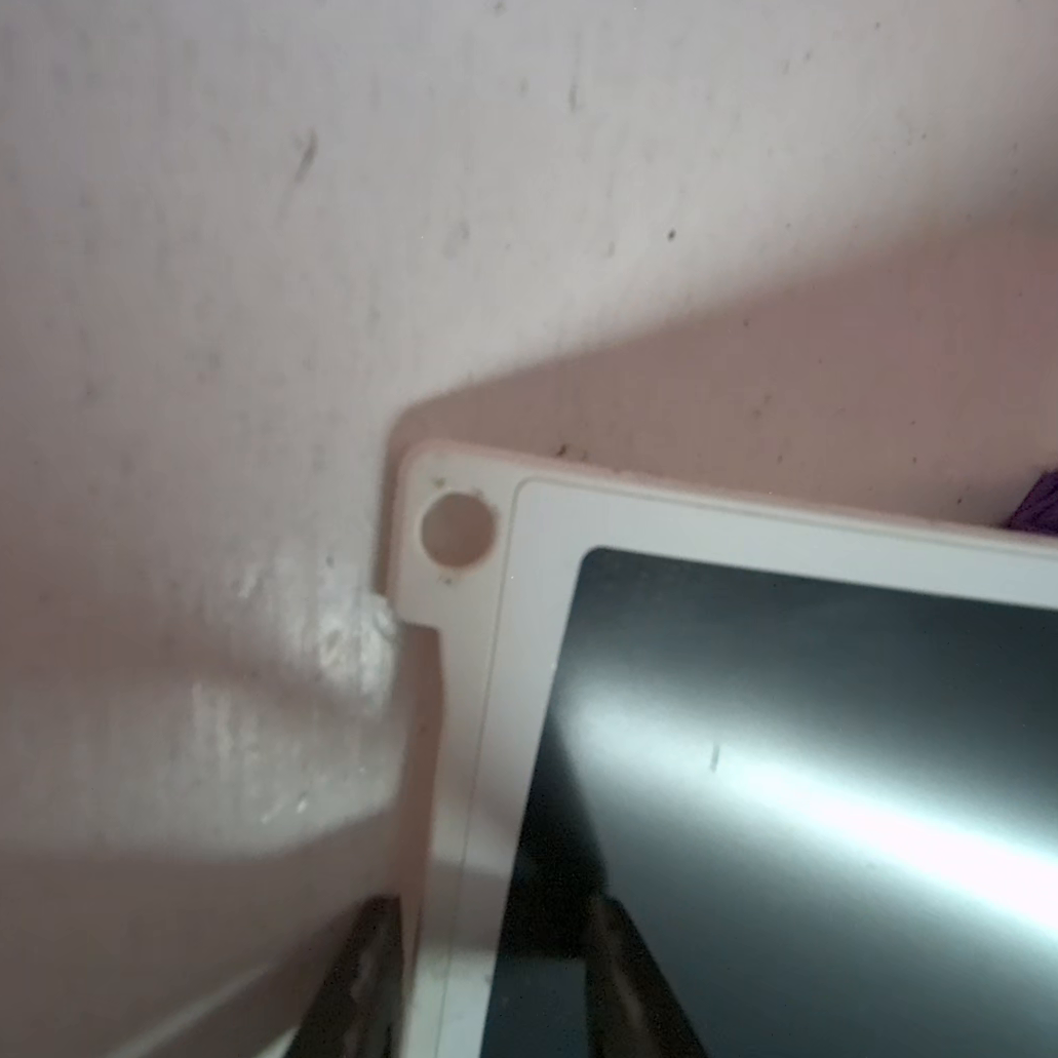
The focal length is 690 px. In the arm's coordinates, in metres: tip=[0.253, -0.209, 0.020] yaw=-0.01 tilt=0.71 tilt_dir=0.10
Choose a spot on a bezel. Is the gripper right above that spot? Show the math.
Bezel: pixel (456, 798)
Going straight down, the gripper lands at: (483, 941)
Gap right in the image ≈ -0.004 m
Gap up in the image ≈ 0.026 m
Image right, in the arm's axes = (cos(yaw), sin(yaw)) = (cos(-0.01), sin(-0.01)) = (1.000, -0.010)
Image up, in the arm's axes = (-sin(yaw), cos(yaw)) = (0.010, 1.000)
Move = gap right · image right + gap up · image up = -0.004 · (1.000, -0.010) + 0.026 · (0.010, 1.000) = (-0.004, 0.026) m
Goal = tip + move = (0.253, -0.209) + (-0.004, 0.026) = (0.249, -0.183) m
Distance to move = √((-0.004)² + 0.026²) = 0.026 m
Lined up (within 0.02 m)? 0.026 ≥ 0.02, so no
